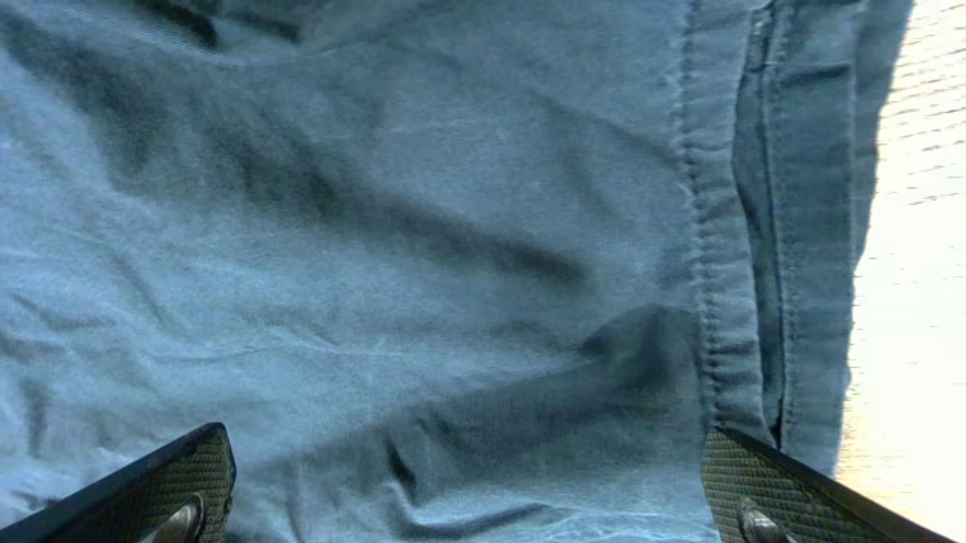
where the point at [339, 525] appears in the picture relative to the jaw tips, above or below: Below
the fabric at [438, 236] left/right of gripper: Left
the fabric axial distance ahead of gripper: 0.045 m
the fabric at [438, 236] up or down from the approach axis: Up
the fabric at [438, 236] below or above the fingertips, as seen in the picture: Above
